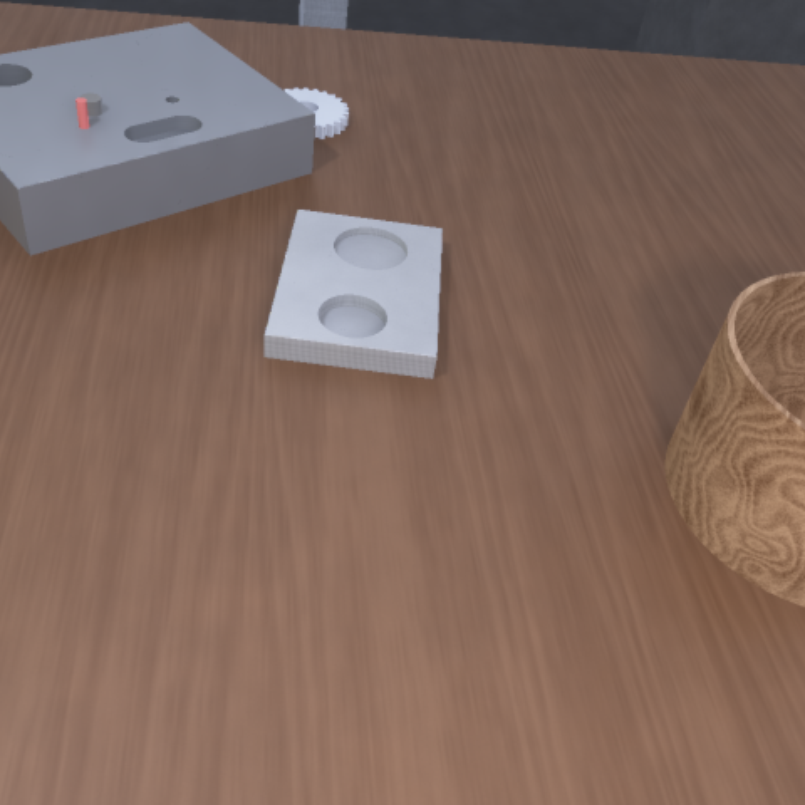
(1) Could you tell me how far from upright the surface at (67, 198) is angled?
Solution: 0°
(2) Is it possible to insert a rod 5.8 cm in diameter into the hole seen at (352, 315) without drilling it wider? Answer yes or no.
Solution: no
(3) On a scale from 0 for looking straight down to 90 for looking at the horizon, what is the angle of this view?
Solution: 47°
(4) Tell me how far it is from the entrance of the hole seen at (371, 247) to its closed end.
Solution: 0.5 cm
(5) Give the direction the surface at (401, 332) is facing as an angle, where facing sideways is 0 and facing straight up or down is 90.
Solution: 90°
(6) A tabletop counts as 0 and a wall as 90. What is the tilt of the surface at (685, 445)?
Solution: 90°
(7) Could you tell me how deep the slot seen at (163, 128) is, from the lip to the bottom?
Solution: 0.9 cm
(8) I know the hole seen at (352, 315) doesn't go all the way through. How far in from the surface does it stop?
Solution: 0.8 cm
